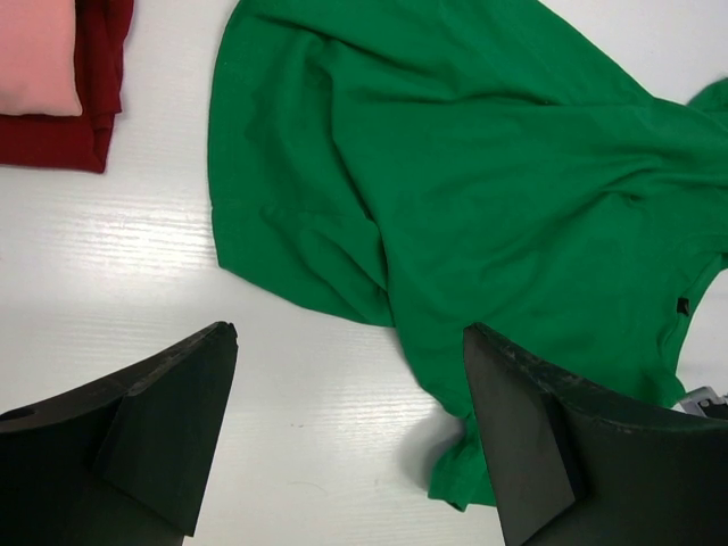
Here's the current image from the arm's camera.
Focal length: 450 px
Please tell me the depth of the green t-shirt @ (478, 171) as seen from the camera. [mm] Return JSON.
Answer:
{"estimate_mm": 376}
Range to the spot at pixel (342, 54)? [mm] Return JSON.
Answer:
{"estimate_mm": 335}
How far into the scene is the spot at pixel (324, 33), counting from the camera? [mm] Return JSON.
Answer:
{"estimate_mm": 331}
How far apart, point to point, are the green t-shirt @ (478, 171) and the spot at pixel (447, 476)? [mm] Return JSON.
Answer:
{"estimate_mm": 251}
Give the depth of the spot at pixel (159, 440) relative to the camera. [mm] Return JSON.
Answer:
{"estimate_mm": 95}
